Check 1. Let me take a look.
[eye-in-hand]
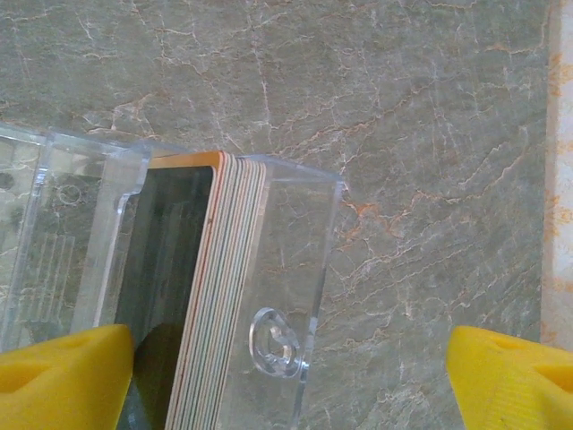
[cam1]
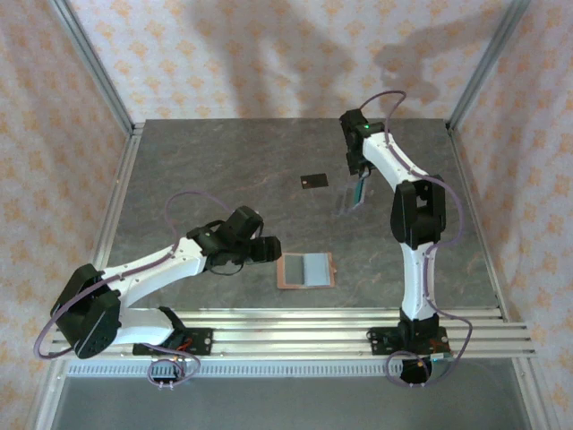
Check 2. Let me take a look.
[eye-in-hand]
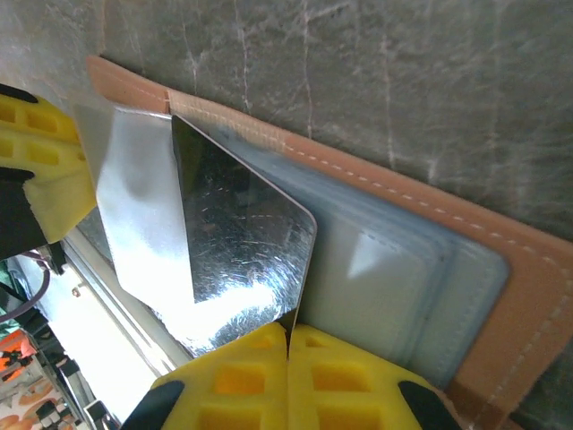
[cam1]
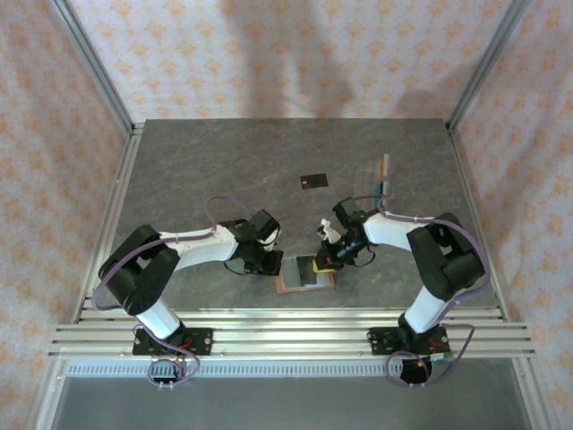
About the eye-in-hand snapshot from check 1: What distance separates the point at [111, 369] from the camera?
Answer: 8.2 centimetres
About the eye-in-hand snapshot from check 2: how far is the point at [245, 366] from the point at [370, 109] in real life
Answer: 5.6 centimetres
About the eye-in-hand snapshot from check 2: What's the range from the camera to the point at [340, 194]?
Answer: 7.1 centimetres
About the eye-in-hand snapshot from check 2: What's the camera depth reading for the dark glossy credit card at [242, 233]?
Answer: 9.6 centimetres
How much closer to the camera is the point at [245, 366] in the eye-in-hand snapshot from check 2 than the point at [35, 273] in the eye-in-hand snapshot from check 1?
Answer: 7.4 centimetres
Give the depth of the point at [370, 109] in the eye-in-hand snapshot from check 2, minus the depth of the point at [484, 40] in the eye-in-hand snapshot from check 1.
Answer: -20.4 centimetres
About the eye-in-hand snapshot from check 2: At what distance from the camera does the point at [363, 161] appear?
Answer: 6.8 centimetres
